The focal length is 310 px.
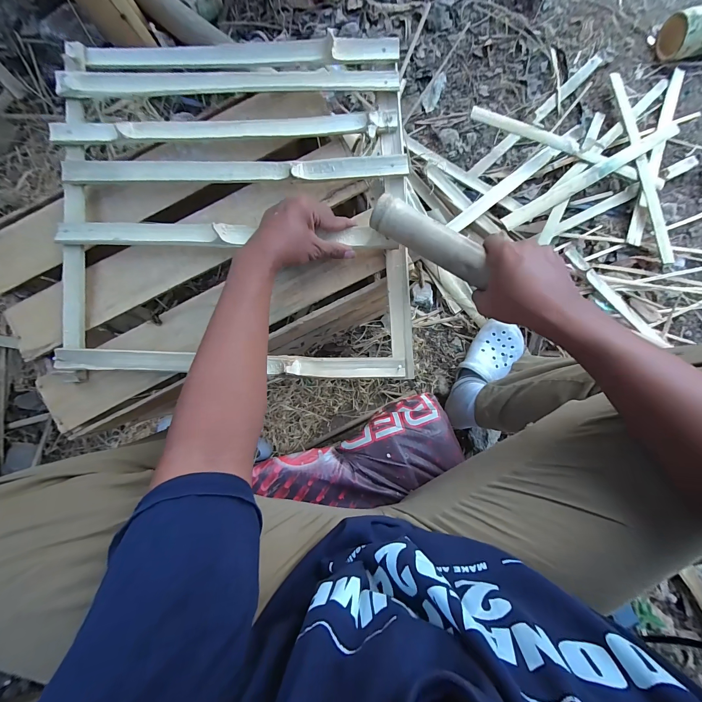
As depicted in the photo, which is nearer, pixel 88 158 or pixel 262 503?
pixel 262 503

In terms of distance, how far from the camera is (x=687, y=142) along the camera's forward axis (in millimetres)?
771

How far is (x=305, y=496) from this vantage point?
51.8 centimetres

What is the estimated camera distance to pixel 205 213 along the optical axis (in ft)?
1.566

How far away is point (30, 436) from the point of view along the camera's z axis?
82.9 cm

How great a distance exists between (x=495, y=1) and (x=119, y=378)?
1.251 meters

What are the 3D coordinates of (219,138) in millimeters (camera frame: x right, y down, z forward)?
(-195, -315, 462)

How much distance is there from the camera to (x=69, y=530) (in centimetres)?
29.8

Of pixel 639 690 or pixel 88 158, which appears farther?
pixel 88 158

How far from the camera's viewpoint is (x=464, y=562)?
30.6cm

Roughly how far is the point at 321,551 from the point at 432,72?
3.614 ft

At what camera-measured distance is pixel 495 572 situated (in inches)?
11.18

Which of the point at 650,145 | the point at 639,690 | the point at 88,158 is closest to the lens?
the point at 639,690

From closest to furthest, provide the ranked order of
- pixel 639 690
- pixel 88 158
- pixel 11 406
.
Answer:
pixel 639 690
pixel 88 158
pixel 11 406

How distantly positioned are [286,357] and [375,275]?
0.607ft

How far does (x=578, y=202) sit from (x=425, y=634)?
0.960 m

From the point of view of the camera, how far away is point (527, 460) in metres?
0.389

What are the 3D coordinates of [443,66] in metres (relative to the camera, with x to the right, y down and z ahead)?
(0.243, -0.750, 0.823)

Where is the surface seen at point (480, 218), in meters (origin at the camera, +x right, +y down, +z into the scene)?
(0.320, -0.326, 0.769)

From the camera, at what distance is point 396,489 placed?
521 mm

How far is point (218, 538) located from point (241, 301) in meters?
0.231

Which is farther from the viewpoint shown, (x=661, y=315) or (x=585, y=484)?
(x=661, y=315)

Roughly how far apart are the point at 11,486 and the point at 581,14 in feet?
4.742
